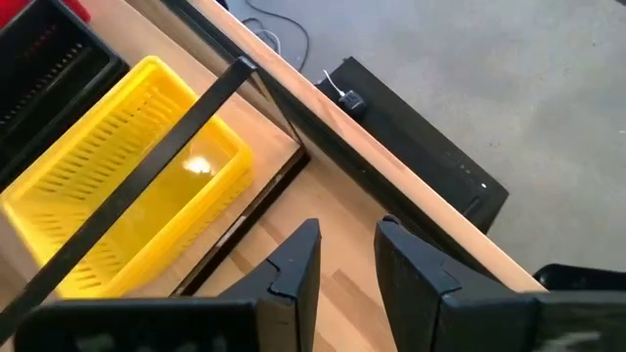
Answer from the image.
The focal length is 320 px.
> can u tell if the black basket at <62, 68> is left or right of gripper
left
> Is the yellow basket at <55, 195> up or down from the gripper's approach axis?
down
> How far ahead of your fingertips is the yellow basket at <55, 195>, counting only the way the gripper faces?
130 millimeters
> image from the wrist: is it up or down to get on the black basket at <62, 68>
up
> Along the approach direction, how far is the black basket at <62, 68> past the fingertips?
239 millimeters
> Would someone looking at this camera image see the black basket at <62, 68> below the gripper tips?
no
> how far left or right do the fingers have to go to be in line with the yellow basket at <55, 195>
left 219 millimeters
